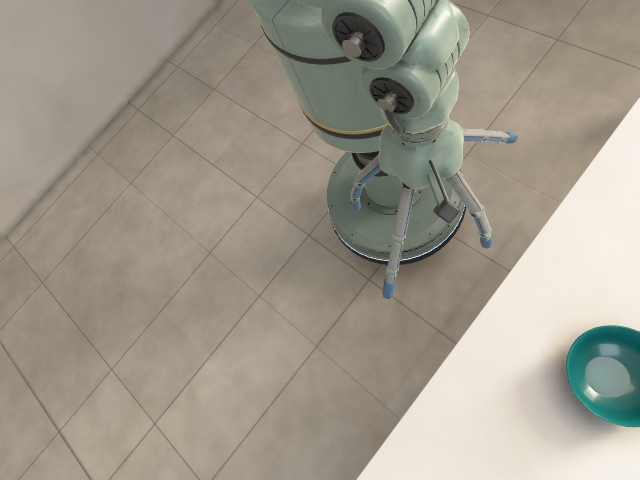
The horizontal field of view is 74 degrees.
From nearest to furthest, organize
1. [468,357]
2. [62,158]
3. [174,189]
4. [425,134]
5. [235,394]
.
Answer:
[425,134]
[468,357]
[235,394]
[174,189]
[62,158]

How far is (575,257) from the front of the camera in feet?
2.255

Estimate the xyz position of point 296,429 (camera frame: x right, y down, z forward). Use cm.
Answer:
(-7.9, 63.4, 142.3)

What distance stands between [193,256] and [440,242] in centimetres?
101.1

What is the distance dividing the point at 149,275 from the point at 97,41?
110.2cm

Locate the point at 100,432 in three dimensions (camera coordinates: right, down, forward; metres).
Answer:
(-0.830, 0.728, 1.609)

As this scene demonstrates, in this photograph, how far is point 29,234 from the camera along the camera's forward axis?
2.065 m

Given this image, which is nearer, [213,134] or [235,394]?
[235,394]

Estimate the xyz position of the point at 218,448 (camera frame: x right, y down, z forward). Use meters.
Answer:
(-0.351, 0.721, 1.470)

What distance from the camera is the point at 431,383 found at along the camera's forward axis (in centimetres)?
68.0

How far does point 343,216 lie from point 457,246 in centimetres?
44.2

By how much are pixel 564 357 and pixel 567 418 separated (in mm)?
86

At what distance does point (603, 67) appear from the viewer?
1574 millimetres

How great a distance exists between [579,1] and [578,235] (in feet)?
4.932

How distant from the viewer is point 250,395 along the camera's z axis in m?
1.504

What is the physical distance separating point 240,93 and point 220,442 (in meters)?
1.496

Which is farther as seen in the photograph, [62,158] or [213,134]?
[62,158]

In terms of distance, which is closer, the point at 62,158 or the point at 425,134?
the point at 425,134

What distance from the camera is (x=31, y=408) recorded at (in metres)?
1.726

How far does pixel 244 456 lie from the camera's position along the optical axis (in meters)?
1.438

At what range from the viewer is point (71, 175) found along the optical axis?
2128 mm

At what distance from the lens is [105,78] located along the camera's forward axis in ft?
6.737

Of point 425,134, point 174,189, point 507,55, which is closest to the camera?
point 425,134
